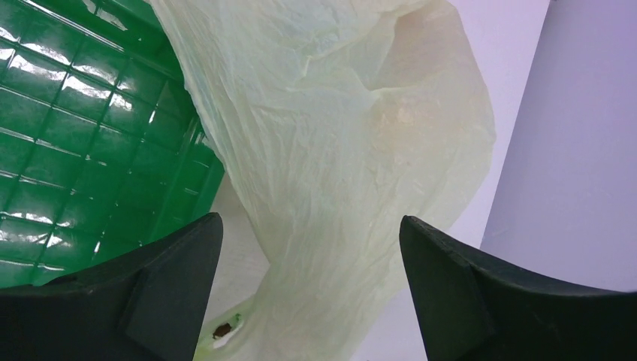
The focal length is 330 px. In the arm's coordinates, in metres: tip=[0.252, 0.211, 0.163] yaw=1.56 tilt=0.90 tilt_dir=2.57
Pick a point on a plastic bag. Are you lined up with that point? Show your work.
Plastic bag: at (335, 84)
Spot straight below the gripper: (267, 202)
Gap right in the picture ≈ 0.041 m
Gap up in the picture ≈ 0.067 m
Picture right, in the arm's axes = (cos(yaw), sin(yaw)) = (cos(1.56), sin(1.56)) = (0.011, 1.000)
Picture up, in the arm's axes = (-sin(yaw), cos(yaw)) = (-1.000, 0.011)
Move = gap right × picture right + gap up × picture up = 0.041 × (0.011, 1.000) + 0.067 × (-1.000, 0.011) = (-0.067, 0.042) m
New position = tip + move = (0.252, 0.211) + (-0.067, 0.042) = (0.185, 0.253) m
Distance to move = √((-0.067)² + 0.042²) = 0.079 m
Lined up (within 0.02 m)? 0.079 ≥ 0.02, so no
